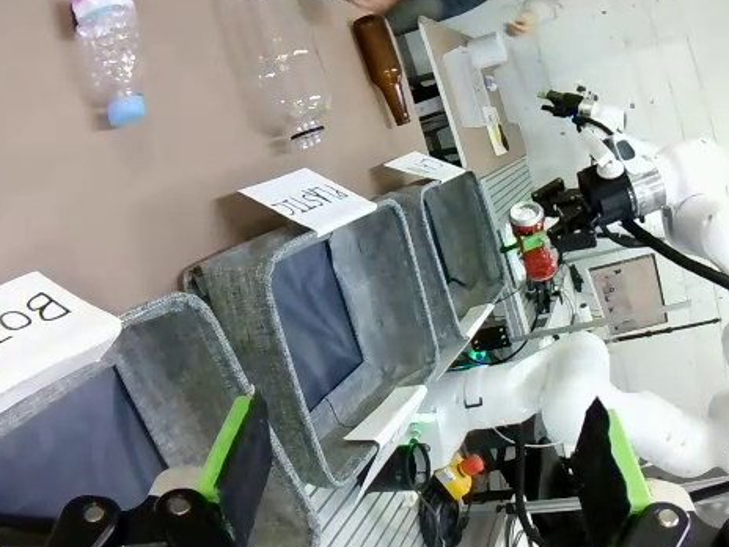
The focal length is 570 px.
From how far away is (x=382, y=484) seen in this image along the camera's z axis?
922mm

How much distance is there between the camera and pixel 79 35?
425 millimetres

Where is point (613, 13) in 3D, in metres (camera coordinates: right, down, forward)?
(1.449, -1.531, 2.881)

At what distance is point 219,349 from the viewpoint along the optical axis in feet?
1.276

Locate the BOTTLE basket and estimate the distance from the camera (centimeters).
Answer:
(181, 346), 40.8 centimeters

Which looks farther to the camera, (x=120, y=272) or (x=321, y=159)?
(x=321, y=159)

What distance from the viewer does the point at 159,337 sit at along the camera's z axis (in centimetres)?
41.1

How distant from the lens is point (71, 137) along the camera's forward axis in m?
0.411

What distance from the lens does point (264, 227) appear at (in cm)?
61.2

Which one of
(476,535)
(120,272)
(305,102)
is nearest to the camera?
(120,272)

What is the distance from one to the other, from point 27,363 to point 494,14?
3.522 m

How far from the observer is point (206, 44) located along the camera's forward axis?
22.73 inches

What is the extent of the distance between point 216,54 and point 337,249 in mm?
276

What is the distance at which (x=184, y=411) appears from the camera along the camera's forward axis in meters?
0.431

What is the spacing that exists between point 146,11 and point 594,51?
10.291 feet

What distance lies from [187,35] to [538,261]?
1.946 feet

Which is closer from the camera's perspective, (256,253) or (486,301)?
(256,253)

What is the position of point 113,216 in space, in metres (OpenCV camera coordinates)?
(-0.208, -0.047, 0.440)
